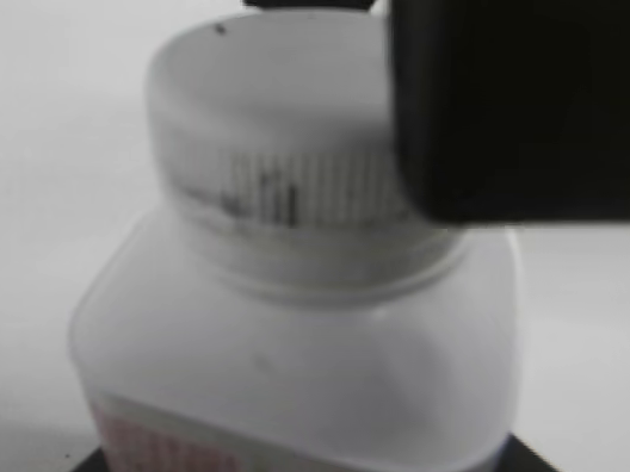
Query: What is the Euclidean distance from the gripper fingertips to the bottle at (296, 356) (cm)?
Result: From the end effector fingertips to the bottle at (296, 356) it is 4.2 cm.
